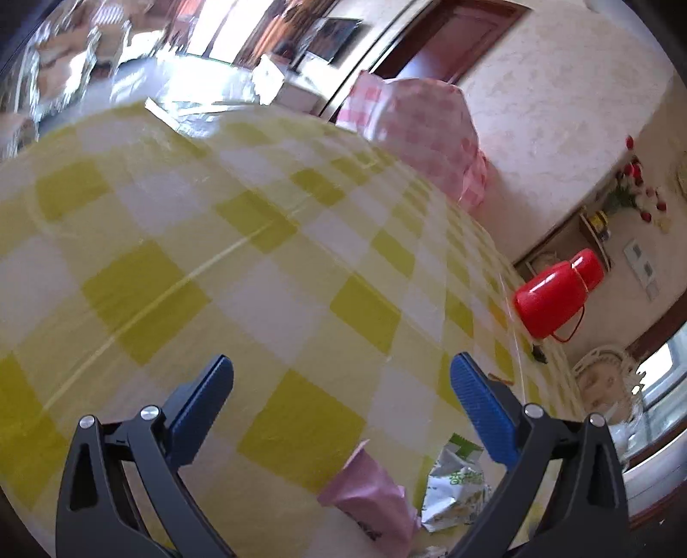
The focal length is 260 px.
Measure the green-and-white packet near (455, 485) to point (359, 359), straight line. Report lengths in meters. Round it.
about 0.11 metres

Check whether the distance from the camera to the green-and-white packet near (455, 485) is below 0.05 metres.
no

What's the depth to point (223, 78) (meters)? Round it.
about 2.55 metres

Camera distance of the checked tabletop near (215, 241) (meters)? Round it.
about 0.16 metres

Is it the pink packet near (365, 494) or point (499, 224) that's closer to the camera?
the pink packet near (365, 494)

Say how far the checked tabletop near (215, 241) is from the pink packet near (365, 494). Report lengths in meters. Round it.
about 0.17 metres

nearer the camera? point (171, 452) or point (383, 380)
point (171, 452)

